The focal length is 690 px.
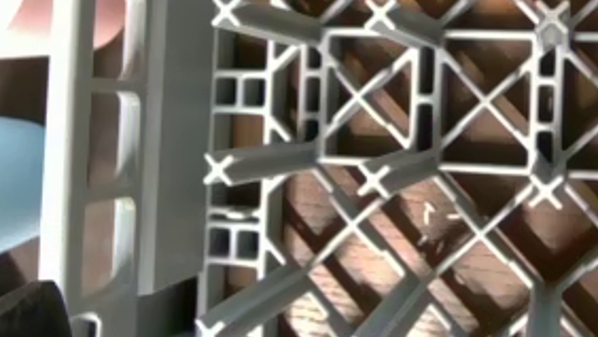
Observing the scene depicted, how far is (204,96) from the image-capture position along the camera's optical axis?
1.022ft

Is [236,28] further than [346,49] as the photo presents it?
No

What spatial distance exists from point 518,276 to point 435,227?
0.041 meters

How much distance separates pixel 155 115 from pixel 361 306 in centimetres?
12.2

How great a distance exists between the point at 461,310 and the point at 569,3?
13.9cm

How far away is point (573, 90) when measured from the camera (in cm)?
26.5

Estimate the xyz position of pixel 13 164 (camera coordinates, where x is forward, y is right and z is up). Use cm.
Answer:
(32.6, -12.0, 0.3)

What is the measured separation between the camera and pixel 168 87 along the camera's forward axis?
0.290 meters

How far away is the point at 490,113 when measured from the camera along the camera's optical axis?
278 millimetres

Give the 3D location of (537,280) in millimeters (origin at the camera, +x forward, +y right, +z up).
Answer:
(278, 98, -47)

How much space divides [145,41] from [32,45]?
0.048 meters

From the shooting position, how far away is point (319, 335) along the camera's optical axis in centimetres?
32.3

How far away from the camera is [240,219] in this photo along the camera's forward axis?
318 mm

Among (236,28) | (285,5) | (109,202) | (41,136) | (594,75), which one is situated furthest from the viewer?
(41,136)

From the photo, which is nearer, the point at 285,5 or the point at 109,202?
the point at 109,202

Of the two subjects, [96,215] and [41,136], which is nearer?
[96,215]

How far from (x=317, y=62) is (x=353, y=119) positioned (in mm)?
30

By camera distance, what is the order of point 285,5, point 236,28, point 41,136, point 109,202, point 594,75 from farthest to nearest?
point 41,136 > point 285,5 > point 109,202 > point 594,75 > point 236,28

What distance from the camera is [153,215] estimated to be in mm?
289

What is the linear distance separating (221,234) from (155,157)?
0.185 ft

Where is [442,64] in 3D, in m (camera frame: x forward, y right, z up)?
(0.278, 0.059, 0.043)

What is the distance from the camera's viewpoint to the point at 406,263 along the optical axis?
0.973ft

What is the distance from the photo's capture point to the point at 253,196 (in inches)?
12.82
